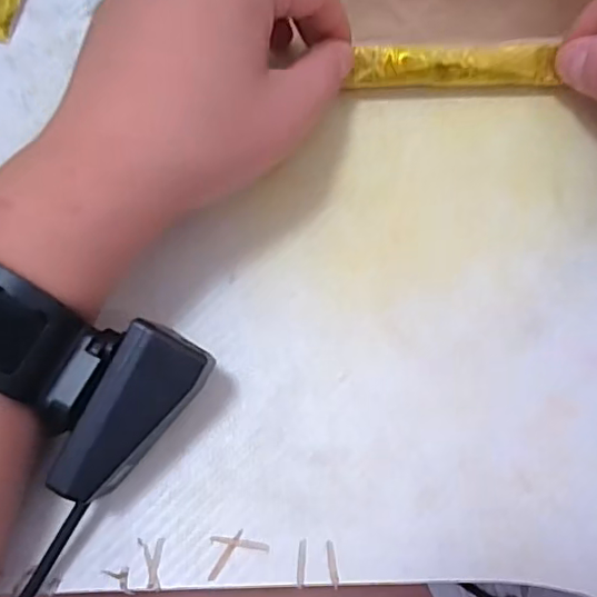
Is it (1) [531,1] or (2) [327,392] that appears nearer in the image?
(2) [327,392]

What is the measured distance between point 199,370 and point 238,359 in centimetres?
4.0

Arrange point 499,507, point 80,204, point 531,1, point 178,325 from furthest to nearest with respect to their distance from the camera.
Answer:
point 531,1 > point 178,325 > point 499,507 > point 80,204

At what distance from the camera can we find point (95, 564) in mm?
239

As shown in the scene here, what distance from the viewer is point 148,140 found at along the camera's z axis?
0.720 feet

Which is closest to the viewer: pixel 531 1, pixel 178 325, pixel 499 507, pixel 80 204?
pixel 80 204

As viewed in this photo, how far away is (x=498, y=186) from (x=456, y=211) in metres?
0.024

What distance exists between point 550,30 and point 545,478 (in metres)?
0.200

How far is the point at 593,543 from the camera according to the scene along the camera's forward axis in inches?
9.53

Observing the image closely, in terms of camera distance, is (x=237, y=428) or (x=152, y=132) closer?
(x=152, y=132)

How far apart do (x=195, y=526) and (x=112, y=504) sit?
3.5 centimetres

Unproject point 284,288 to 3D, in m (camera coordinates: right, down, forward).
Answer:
(-0.006, -0.003, 0.278)

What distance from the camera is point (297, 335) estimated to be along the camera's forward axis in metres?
0.270

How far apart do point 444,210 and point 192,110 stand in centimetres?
12.0

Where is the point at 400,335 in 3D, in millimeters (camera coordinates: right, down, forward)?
(43, 16, 267)

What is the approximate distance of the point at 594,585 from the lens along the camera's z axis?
0.237 meters

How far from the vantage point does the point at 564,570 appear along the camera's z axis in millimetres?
237

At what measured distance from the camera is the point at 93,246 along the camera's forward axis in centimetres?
21.6

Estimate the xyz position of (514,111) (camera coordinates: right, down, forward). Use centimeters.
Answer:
(9.9, -8.4, 30.2)

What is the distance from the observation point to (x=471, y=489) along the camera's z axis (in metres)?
0.247

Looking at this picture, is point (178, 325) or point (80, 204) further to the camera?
point (178, 325)

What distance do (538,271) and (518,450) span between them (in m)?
0.079

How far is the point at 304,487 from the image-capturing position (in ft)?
0.814
